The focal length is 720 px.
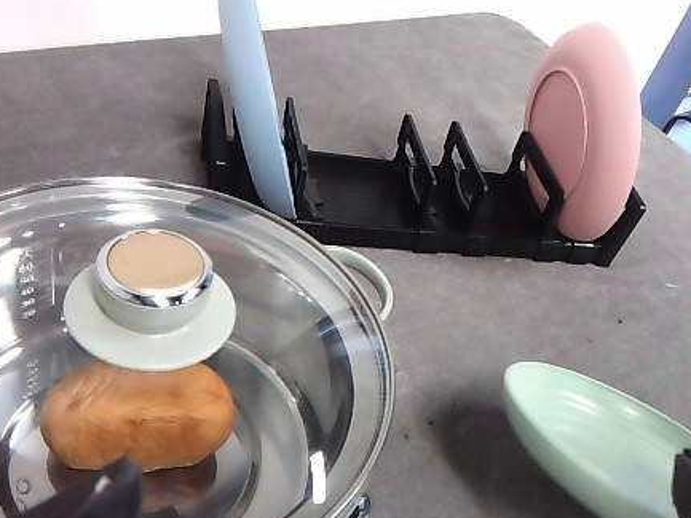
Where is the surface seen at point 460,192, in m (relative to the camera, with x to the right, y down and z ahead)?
(0.108, -0.063, 0.680)

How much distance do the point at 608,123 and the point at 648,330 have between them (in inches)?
8.37

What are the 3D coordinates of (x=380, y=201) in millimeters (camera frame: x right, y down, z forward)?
(34, -55, 701)

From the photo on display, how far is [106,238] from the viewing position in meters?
0.412

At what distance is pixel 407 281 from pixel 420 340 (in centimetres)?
7.0

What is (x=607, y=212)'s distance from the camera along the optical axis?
628 mm

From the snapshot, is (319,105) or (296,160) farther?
(319,105)

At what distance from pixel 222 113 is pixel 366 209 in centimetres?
15.2

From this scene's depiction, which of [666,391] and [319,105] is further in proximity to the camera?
[319,105]

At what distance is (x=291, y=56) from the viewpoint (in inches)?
34.72

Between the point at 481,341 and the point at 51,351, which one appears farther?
the point at 481,341

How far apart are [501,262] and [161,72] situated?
1.315 ft

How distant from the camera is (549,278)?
69.0 centimetres

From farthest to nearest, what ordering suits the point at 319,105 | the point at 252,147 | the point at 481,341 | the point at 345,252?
1. the point at 319,105
2. the point at 481,341
3. the point at 252,147
4. the point at 345,252

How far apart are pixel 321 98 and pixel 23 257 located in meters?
0.493

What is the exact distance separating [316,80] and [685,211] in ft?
1.534

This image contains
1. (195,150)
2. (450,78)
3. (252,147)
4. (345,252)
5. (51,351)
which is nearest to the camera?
(51,351)

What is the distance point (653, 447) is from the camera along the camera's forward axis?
46.3 cm

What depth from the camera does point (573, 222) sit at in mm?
652

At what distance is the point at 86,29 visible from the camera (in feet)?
2.556

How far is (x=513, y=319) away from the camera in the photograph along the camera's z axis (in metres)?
0.634

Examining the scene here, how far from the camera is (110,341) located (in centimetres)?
31.0

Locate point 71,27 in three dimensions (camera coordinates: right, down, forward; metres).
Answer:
(-0.270, -0.228, 0.768)
